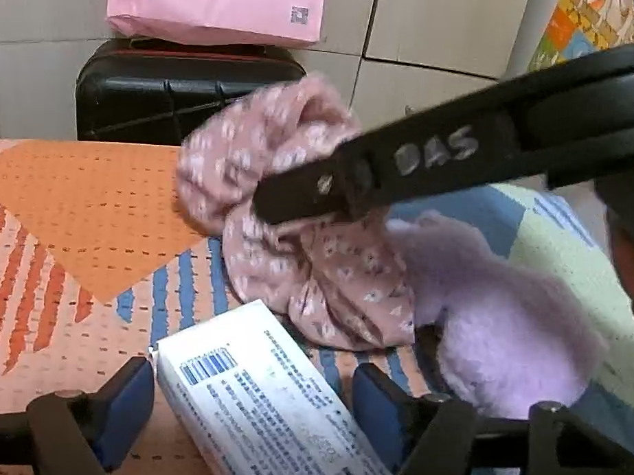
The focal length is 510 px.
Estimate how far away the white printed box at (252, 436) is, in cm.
14.4
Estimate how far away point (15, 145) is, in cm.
26.2
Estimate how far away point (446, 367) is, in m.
0.162
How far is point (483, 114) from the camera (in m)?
0.087
